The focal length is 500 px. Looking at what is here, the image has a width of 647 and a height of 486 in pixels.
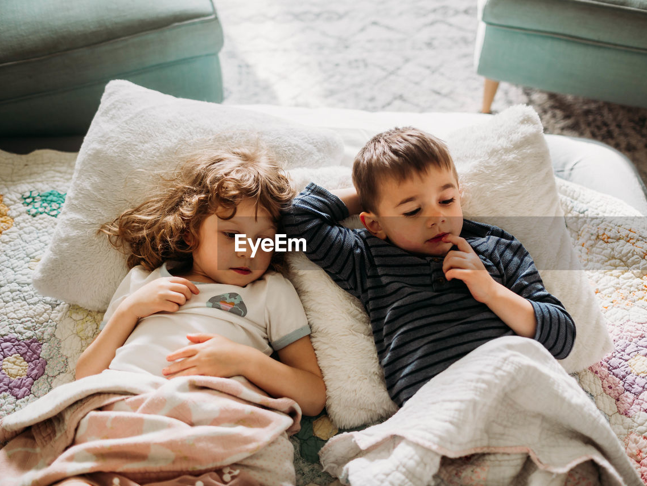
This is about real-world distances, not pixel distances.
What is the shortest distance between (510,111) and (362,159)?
366 millimetres

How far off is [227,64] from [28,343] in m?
1.48

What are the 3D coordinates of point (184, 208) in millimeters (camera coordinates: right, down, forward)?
(-284, -71, 1019)

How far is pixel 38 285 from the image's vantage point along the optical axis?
104cm

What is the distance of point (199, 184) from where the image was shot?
1033 millimetres

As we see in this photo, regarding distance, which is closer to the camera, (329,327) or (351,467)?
(351,467)

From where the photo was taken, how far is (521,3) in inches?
61.4

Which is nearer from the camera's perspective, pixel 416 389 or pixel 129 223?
pixel 416 389

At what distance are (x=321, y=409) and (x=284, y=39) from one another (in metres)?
1.77

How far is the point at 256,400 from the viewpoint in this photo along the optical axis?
0.86 m

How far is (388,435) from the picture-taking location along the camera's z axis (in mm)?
798

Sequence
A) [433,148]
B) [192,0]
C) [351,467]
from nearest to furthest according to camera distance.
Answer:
1. [351,467]
2. [433,148]
3. [192,0]

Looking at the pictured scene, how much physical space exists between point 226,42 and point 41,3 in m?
0.92

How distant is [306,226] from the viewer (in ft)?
3.24

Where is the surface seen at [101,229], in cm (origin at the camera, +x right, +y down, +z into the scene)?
(-47, -3, 106)

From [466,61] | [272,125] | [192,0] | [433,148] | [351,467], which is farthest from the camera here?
[466,61]

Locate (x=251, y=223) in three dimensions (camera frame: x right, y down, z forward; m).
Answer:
(-0.14, -0.04, 0.99)

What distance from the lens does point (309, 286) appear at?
3.39ft

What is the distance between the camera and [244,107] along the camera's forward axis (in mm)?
1462

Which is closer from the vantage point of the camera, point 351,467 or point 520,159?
point 351,467

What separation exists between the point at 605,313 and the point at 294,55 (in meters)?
1.64

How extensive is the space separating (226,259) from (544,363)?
0.60 meters

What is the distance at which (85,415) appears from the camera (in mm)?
842
